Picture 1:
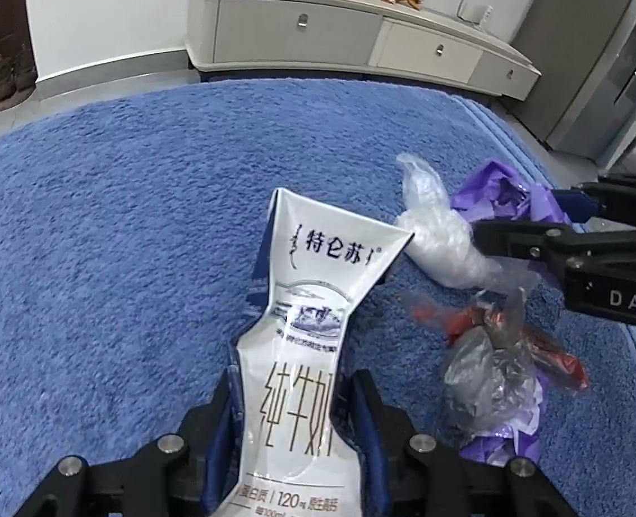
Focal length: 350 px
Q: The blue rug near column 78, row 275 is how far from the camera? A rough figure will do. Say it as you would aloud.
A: thirteen centimetres
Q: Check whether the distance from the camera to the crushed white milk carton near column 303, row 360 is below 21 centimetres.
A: yes
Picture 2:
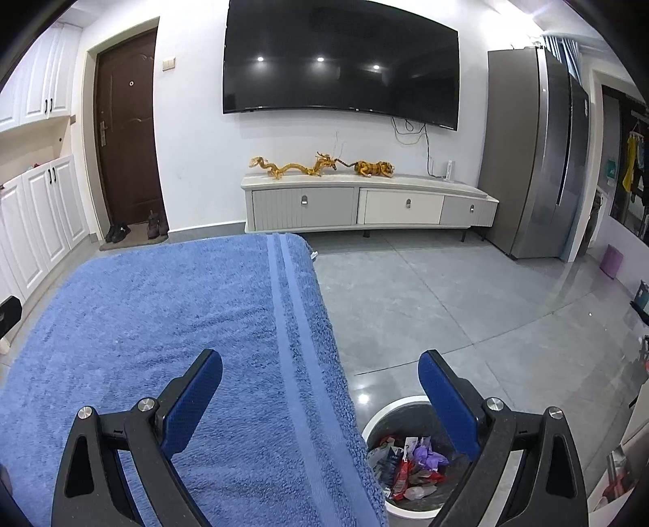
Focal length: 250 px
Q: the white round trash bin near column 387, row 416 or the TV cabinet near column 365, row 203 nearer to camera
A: the white round trash bin
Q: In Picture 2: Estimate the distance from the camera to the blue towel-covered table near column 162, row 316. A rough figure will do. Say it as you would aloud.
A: thirty centimetres
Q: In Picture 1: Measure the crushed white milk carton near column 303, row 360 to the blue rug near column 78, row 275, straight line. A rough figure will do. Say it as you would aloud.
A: eleven centimetres
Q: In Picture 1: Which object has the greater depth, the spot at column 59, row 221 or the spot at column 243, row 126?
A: the spot at column 243, row 126
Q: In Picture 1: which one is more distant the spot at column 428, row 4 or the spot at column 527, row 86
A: the spot at column 527, row 86
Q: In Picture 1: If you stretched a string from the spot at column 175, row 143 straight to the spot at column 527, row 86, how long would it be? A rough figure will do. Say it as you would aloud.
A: two hundred eleven centimetres
